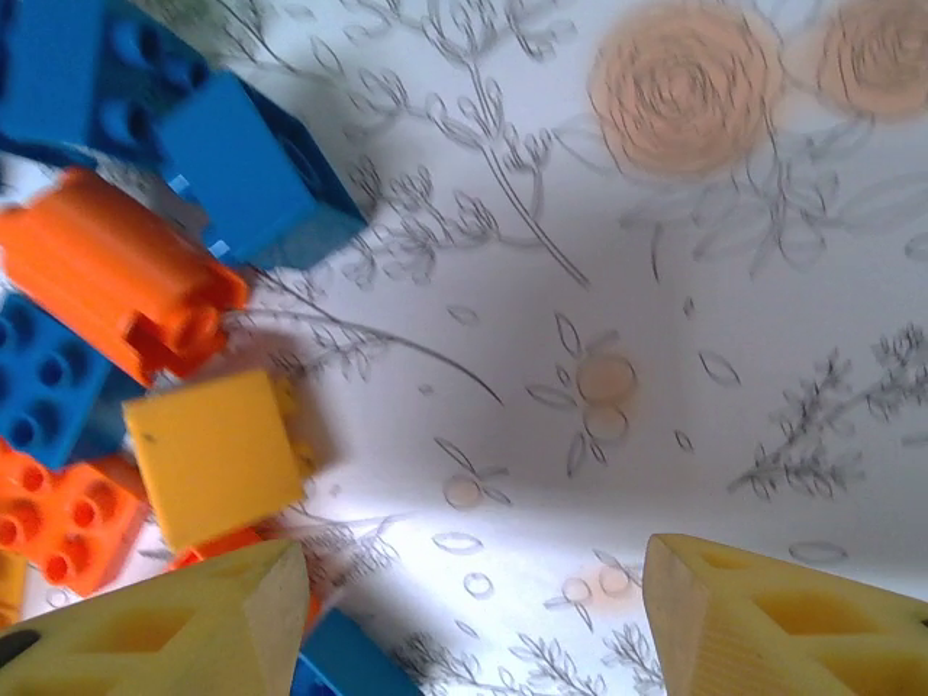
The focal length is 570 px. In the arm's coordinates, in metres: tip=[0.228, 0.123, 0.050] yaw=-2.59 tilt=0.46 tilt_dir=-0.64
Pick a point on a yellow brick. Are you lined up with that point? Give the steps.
Yellow brick: at (218, 460)
Going straight down, the gripper lands at: (503, 497)
Error right in the image ≈ -0.057 m
Error up in the image ≈ 0.012 m
Image right, in the arm's axes = (cos(yaw), sin(yaw)) = (cos(-2.59), sin(-2.59)) = (-0.852, -0.524)
Image up, in the arm's axes = (-sin(yaw), cos(yaw)) = (0.524, -0.852)
Move = error right · image right + error up · image up = -0.057 · (-0.852, -0.524) + 0.012 · (0.524, -0.852) = (0.055, 0.020) m
Target = tip + move = (0.228, 0.123) + (0.055, 0.020) = (0.283, 0.143) m
Distance to move = √(0.055² + 0.020²) = 0.059 m
Lined up (within 0.02 m)? 0.059 ≥ 0.02, so no
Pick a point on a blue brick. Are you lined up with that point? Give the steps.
Blue brick: at (242, 158)
Going straight down, the gripper lands at: (503, 497)
Error right in the image ≈ -0.044 m
Error up in the image ≈ 0.070 m
Image right, in the arm's axes = (cos(yaw), sin(yaw)) = (cos(-2.59), sin(-2.59)) = (-0.852, -0.524)
Image up, in the arm's axes = (-sin(yaw), cos(yaw)) = (0.524, -0.852)
Move = error right · image right + error up · image up = -0.044 · (-0.852, -0.524) + 0.070 · (0.524, -0.852) = (0.074, -0.037) m
Target = tip + move = (0.228, 0.123) + (0.074, -0.037) = (0.302, 0.086) m
Distance to move = √(0.074² + (-0.037)²) = 0.083 m
Lined up (within 0.02 m)? 0.083 ≥ 0.02, so no
